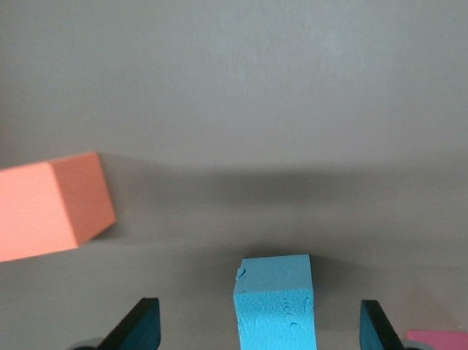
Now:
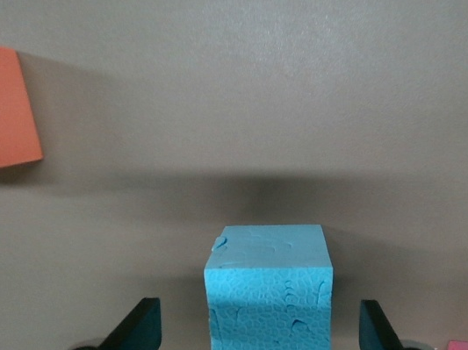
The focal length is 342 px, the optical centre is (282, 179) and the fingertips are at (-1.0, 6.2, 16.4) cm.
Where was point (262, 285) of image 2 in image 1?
[269, 302]
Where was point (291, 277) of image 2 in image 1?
[287, 296]
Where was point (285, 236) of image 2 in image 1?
[284, 265]
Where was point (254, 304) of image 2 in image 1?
[265, 314]
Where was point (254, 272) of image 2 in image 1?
[264, 294]
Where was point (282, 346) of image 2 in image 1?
[284, 339]
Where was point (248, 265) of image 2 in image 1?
[260, 290]
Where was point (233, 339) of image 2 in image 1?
[253, 336]
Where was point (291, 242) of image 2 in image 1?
[288, 270]
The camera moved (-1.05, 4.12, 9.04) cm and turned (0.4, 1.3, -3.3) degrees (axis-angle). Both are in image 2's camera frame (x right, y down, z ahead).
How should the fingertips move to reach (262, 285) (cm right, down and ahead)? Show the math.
Match in image 1: (269, 302)
Lens distortion: small
With the camera's turn undone = (269, 302) rotated by (-0.4, -1.3, 3.3) degrees = (254, 304)
Parallax in y = 304 - 285 = 19 px
Pixels from centre = 304 - 179 = 125 px
Depth = (focal length × move down - pixels from centre × move ahead) / parallax = (342 × 4.12 - 125 × 9.04) / 19 = (1409.04 - 1130) / 19 = 279.04 / 19 = 14.7 cm
Right of the camera = (x - centre x) × depth / focal length = (262 - 282) × 14.7 / 342 = -0.9 cm
Down from the camera = (y - centre y) × depth / focal length = (285 - 179) × 14.7 / 342 = 4.6 cm
From the fingertips = (right, down, depth) - fingertips = (-0.9, 4.6, 14.7) - (-1.0, 6.2, 16.4) = (0.1, -1.6, -1.7) cm
Between the fingers? maybe
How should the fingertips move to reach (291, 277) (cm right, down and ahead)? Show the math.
Match in image 1: (287, 296)
Lens distortion: small
With the camera's turn undone = (287, 296) rotated by (-0.4, -1.3, 3.3) degrees = (272, 299)
Parallax in y = 299 - 277 = 22 px
Pixels from centre = 299 - 179 = 120 px
Depth = (focal length × move down - pixels from centre × move ahead) / parallax = (342 × 4.12 - 120 × 9.04) / 22 = (1409.04 - 1084.8) / 22 = 324.24 / 22 = 14.7 cm
Right of the camera = (x - centre x) × depth / focal length = (291 - 282) × 14.7 / 342 = 0.4 cm
Down from the camera = (y - centre y) × depth / focal length = (277 - 179) × 14.7 / 342 = 4.2 cm
From the fingertips = (right, down, depth) - fingertips = (0.4, 4.2, 14.7) - (-1.0, 6.2, 16.4) = (1.4, -2.0, -1.7) cm
Between the fingers? no
